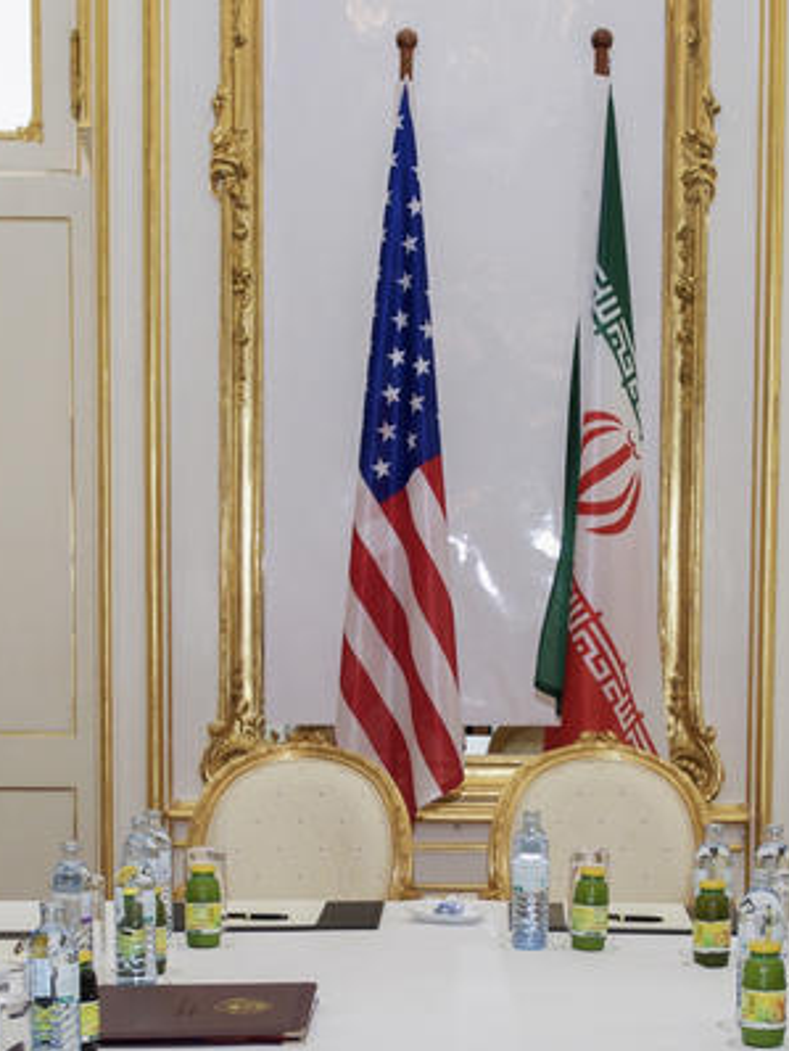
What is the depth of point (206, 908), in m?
3.309
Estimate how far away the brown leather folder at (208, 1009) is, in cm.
264.1
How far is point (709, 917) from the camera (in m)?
3.146
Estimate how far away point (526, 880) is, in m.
3.316
